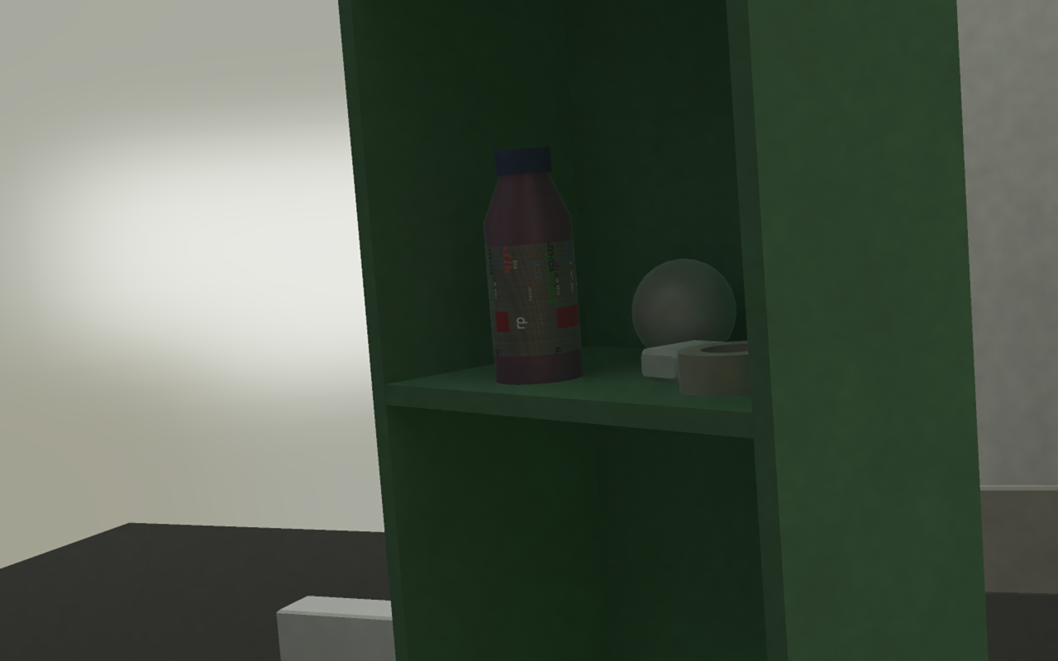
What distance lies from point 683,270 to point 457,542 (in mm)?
208

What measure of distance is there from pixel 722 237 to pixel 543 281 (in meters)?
0.126

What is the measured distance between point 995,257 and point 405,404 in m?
4.611

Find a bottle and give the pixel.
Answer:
(531,273)

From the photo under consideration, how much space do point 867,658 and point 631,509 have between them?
0.864 feet

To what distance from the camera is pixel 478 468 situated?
36.07 inches

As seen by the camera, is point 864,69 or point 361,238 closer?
point 864,69

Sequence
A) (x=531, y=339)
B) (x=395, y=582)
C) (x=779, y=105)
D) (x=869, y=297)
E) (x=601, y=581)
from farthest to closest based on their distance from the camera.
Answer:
(x=601, y=581), (x=395, y=582), (x=531, y=339), (x=869, y=297), (x=779, y=105)

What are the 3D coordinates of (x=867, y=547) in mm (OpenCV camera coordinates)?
(155, 99, 722)

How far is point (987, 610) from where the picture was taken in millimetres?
4743

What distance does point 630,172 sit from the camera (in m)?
0.931

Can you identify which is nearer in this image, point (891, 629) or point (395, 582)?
point (891, 629)

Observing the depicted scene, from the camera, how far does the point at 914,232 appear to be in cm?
74.2

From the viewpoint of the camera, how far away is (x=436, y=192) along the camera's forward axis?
2.917ft

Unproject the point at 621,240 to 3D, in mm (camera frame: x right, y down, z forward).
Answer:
(55, -54, 944)

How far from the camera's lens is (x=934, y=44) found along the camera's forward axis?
29.53 inches

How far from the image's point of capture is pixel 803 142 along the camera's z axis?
0.682 m

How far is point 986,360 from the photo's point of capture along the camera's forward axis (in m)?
5.270
